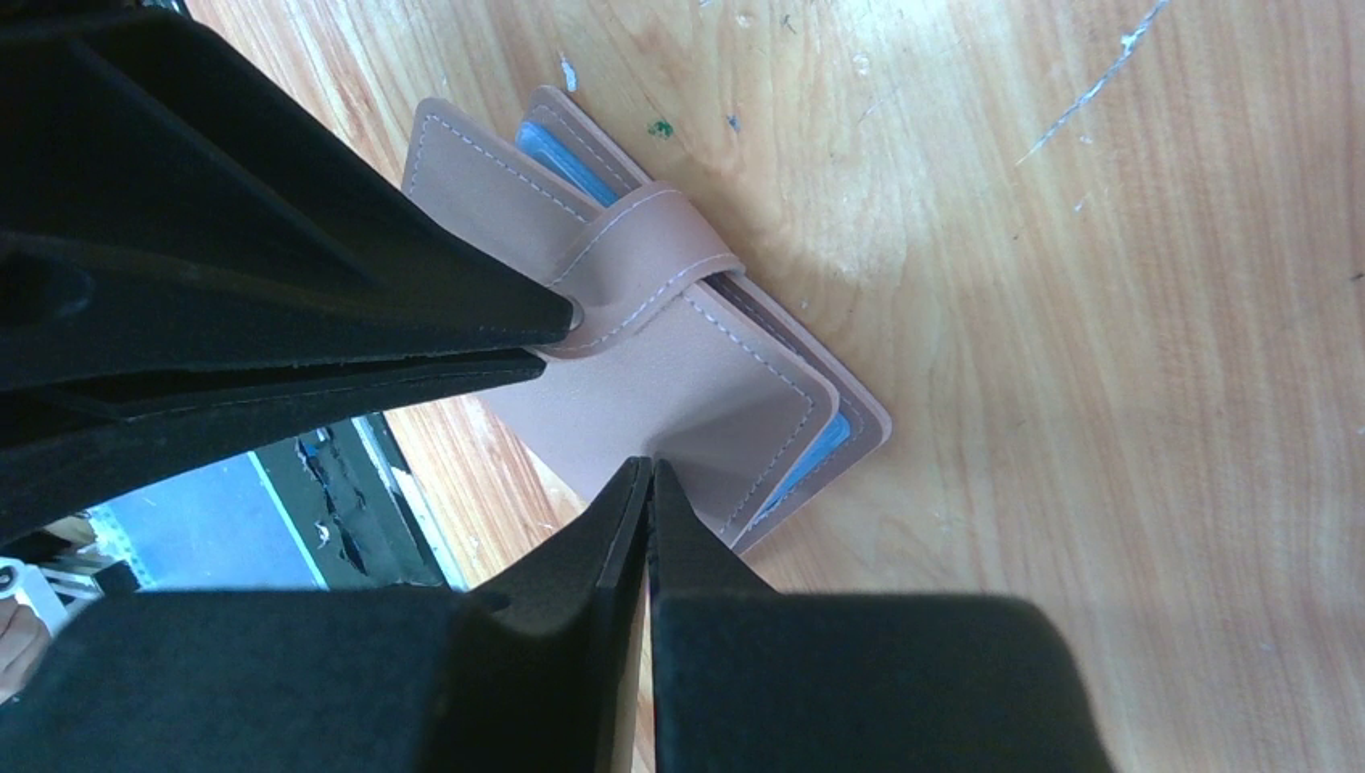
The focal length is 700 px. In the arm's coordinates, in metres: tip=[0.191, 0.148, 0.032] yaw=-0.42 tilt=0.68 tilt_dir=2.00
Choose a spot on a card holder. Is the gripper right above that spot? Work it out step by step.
Card holder: at (709, 387)
Where the gripper would land: (698, 432)
Offset right in the image ~ 0.015 m
Offset up in the image ~ 0.025 m
Image right, in the arm's axes = (cos(yaw), sin(yaw)) = (cos(-0.42), sin(-0.42)) = (0.913, -0.408)
Image up, in the arm's axes = (-sin(yaw), cos(yaw)) = (0.408, 0.913)
Move = offset right * image right + offset up * image up = 0.015 * (0.913, -0.408) + 0.025 * (0.408, 0.913) = (0.024, 0.017) m
Target = tip + move = (0.191, 0.148) + (0.024, 0.017) = (0.215, 0.165) m
Distance to move = sqrt(0.024**2 + 0.017**2) = 0.029 m
Lined up (within 0.02 m)? 0.029 >= 0.02, so no
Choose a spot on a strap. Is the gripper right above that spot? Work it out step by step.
Strap: at (651, 258)
Where the gripper would land: (698, 432)
Offset right in the image ~ 0.003 m
Offset up in the image ~ 0.048 m
Image right, in the arm's axes = (cos(yaw), sin(yaw)) = (cos(-0.42), sin(-0.42)) = (0.913, -0.408)
Image up, in the arm's axes = (-sin(yaw), cos(yaw)) = (0.408, 0.913)
Move = offset right * image right + offset up * image up = 0.003 * (0.913, -0.408) + 0.048 * (0.408, 0.913) = (0.022, 0.043) m
Target = tip + move = (0.191, 0.148) + (0.022, 0.043) = (0.213, 0.191) m
Distance to move = sqrt(0.022**2 + 0.043**2) = 0.048 m
Lined up (within 0.02 m)? 0.048 >= 0.02, so no
